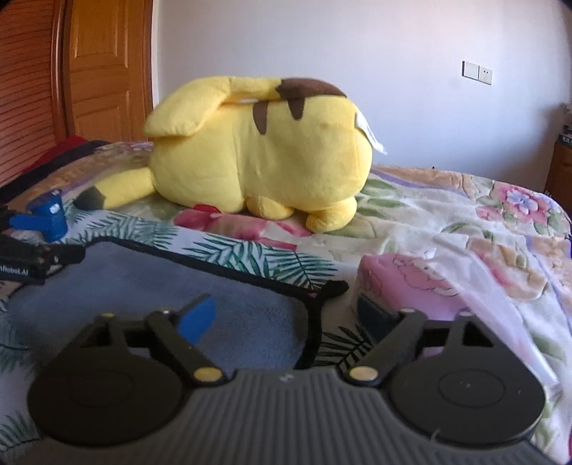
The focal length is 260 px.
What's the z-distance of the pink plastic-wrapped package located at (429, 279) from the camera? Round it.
16 centimeters
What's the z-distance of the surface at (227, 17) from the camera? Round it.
107 centimeters
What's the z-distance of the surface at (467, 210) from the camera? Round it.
43 centimeters
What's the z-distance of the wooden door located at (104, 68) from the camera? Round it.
98 centimeters
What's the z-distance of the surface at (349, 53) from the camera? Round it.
103 centimeters
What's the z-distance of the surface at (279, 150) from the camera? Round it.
35 centimeters
